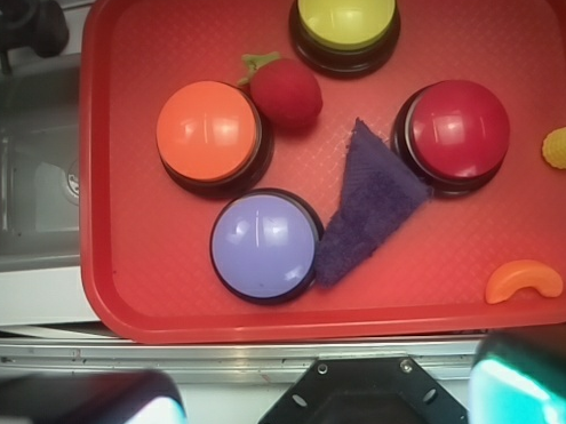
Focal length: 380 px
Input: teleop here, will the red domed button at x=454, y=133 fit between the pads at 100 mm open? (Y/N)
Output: Y
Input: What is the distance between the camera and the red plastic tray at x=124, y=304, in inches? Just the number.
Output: 11.1
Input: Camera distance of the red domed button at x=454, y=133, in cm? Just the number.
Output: 26.0
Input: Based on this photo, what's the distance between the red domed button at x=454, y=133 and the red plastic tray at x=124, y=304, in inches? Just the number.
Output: 10.8
